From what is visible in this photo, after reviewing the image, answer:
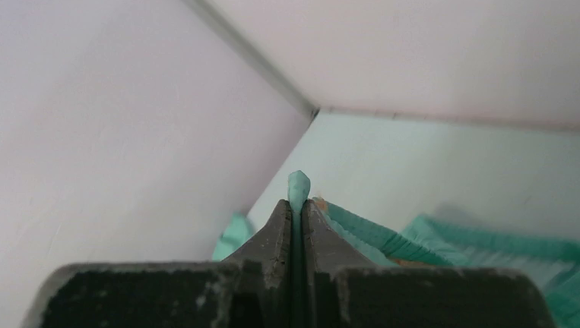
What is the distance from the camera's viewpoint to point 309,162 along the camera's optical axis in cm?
68.6

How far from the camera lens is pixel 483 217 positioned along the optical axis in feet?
1.162

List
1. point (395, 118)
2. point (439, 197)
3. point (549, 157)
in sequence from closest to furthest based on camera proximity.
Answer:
point (549, 157), point (439, 197), point (395, 118)

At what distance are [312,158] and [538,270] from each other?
0.452 metres

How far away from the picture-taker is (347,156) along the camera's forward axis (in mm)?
601

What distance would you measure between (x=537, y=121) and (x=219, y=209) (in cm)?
63.7

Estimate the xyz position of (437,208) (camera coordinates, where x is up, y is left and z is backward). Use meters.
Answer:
(-0.056, -0.185, -0.404)

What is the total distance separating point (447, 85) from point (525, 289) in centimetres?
45.4

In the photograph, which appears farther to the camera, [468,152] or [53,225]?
[53,225]

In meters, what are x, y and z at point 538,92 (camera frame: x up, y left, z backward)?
(0.078, -0.268, -0.343)

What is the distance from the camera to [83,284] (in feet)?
0.114

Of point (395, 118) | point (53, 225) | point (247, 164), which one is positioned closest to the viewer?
point (395, 118)

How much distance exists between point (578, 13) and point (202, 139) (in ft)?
2.126

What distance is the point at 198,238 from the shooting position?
0.776 metres

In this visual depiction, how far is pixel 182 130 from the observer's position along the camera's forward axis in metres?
0.716

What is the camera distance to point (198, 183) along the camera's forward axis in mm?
753

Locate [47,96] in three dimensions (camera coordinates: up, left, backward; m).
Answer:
(0.123, 0.439, -0.600)

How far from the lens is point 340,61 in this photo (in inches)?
21.97

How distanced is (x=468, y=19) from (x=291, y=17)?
291mm

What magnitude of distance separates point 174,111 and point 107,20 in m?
0.201

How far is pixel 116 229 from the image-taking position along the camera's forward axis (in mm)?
694

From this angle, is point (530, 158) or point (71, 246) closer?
point (530, 158)

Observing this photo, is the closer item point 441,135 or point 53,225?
point 441,135
